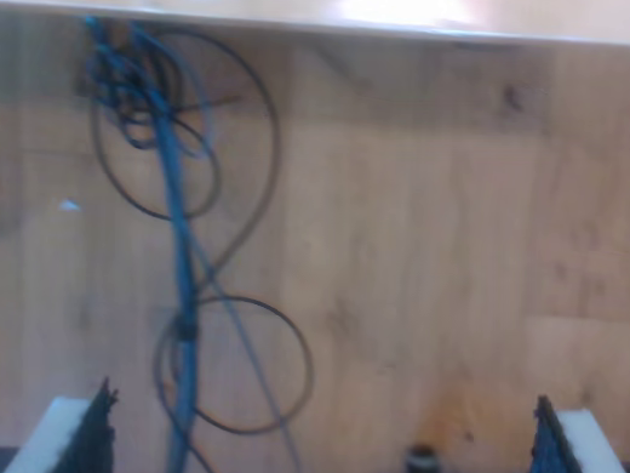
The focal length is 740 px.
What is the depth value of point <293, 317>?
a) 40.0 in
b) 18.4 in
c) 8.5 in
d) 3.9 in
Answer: b
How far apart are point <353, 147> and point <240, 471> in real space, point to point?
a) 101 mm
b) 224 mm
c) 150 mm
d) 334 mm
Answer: b
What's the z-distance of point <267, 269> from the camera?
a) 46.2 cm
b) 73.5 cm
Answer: a
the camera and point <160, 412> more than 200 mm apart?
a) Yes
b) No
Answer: a
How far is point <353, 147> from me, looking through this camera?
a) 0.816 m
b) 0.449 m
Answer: b
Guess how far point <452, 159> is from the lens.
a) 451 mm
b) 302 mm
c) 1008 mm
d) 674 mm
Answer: a
